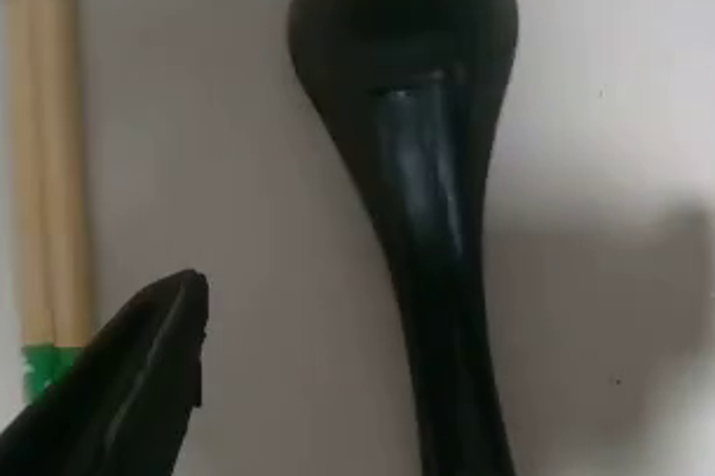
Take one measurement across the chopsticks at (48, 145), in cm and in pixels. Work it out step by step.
Physical span ≈ 1.5 cm
Endpoints: (10, 148), (82, 144)
Apparent span = √((82 − 10)² + (148 − 144)²) = 72 px
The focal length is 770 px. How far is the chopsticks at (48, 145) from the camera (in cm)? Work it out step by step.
Depth = focal length × physical span ÷ apparent span = 770 × 1.5 ÷ 72 = 16.0 cm
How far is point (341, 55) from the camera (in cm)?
14.8
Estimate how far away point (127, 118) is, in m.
0.167
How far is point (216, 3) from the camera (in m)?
0.170
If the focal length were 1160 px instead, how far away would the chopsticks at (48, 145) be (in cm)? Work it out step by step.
Depth = focal length × physical span ÷ apparent span = 1160 × 1.5 ÷ 72 = 24.2 cm
